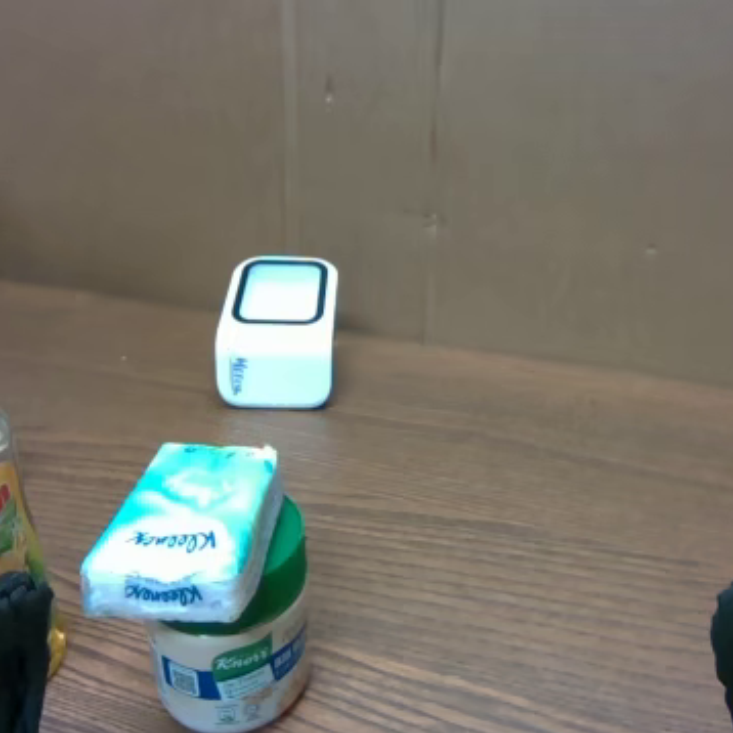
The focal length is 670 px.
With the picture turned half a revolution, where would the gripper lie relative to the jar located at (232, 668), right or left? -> left
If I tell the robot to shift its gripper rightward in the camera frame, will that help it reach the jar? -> no
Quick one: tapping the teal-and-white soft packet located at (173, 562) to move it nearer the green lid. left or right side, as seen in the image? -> left
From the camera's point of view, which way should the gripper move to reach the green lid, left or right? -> left
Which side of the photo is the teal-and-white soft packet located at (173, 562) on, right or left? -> left
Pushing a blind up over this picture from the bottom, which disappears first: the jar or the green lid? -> the jar
